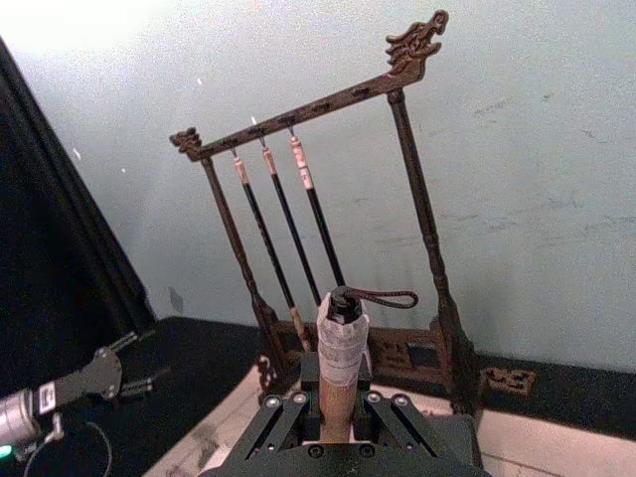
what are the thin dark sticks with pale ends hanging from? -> they're hanging from the top bar of the dark carved rack.
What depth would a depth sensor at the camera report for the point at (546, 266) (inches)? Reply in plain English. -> 15.8in from the camera.
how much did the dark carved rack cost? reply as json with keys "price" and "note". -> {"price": null, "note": "can't tell the price from a photo"}
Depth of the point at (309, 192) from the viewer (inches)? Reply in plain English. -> Around 14.8in.
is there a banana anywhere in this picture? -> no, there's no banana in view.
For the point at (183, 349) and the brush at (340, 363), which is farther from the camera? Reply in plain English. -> The point at (183, 349), it's more distant.
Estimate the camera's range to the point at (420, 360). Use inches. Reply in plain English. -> It's 17.3in away.
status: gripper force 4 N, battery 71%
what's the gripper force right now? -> the gripper force is 4 N.
